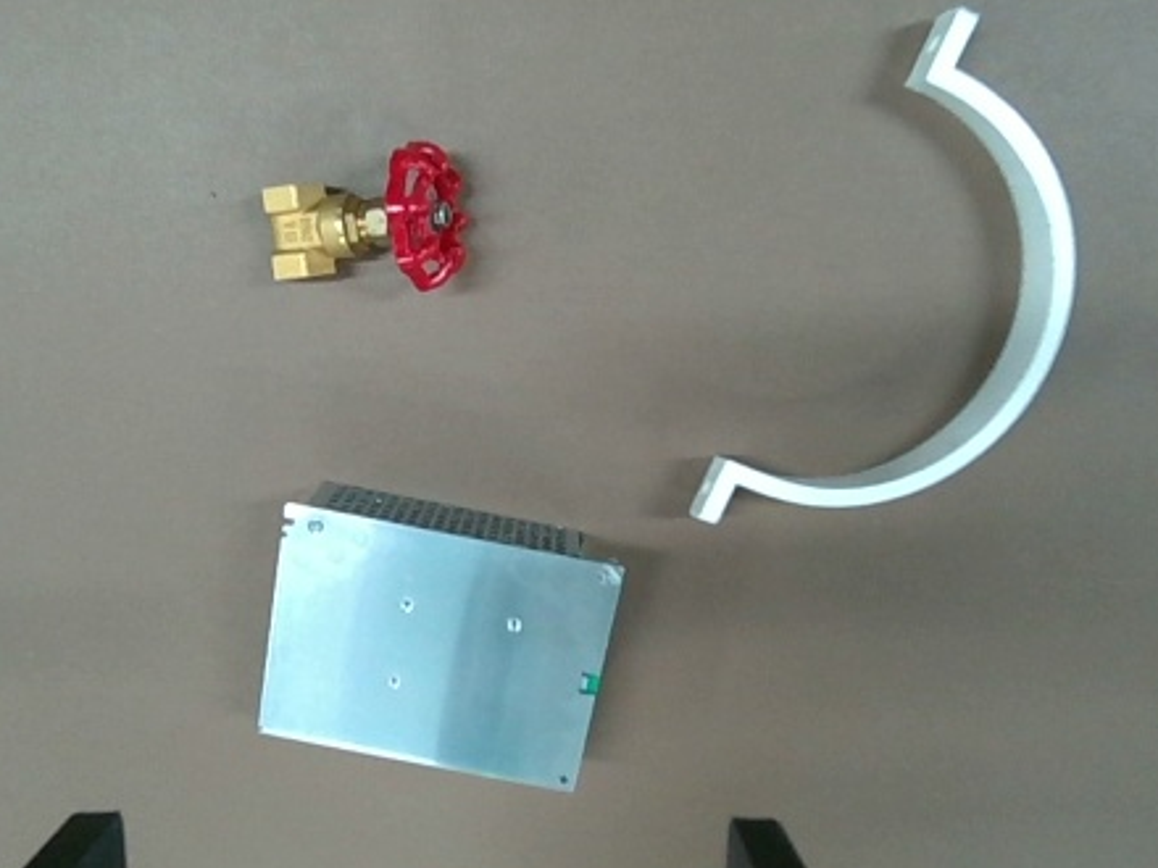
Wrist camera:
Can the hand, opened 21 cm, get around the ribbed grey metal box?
Yes
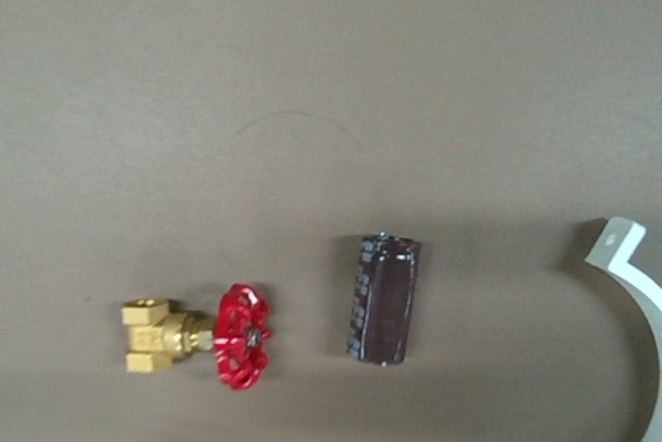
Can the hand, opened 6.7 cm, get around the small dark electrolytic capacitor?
Yes
